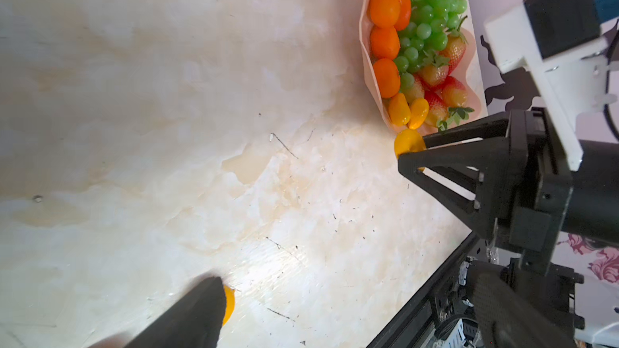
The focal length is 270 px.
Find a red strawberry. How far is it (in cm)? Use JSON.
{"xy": [453, 88], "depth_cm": 36.0}
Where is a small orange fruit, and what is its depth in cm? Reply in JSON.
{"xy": [387, 73], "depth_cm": 30.4}
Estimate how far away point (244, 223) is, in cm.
21.7
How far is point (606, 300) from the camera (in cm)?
31.3
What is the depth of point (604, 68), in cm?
14.0
